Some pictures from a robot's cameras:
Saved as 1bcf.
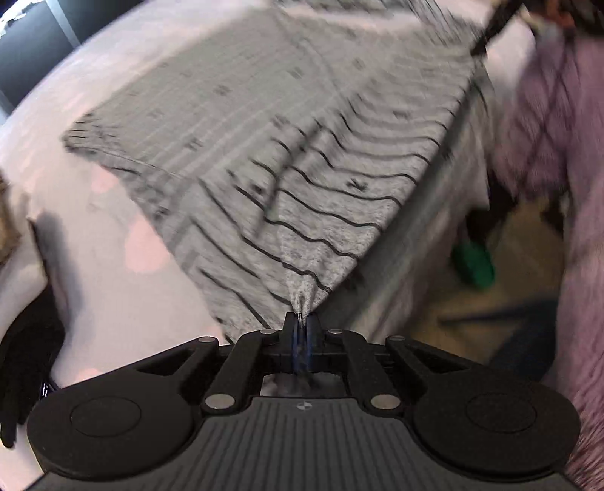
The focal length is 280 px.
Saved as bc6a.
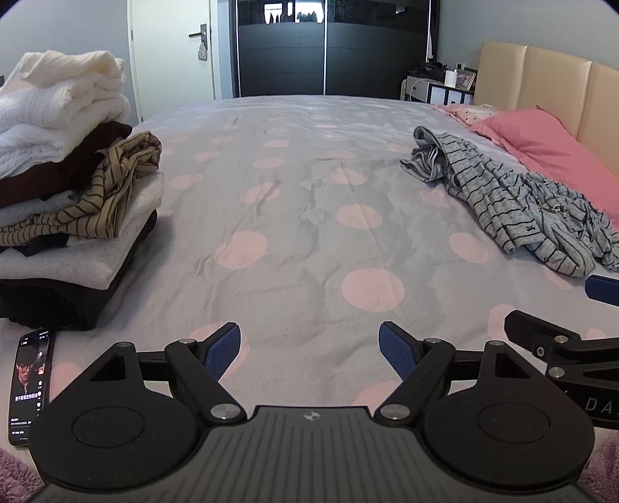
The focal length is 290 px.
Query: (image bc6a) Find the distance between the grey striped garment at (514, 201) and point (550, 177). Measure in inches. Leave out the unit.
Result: 19.3
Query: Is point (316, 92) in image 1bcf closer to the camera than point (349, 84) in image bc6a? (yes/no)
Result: Yes.
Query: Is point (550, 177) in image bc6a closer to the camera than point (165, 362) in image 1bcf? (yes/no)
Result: No.
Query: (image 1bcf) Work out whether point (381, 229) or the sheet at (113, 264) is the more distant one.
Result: sheet at (113, 264)
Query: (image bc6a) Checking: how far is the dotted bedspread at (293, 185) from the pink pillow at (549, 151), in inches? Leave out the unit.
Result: 34.6
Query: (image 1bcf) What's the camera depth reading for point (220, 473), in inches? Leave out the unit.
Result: 1.5
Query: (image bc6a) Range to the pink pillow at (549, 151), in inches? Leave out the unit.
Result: 26.6
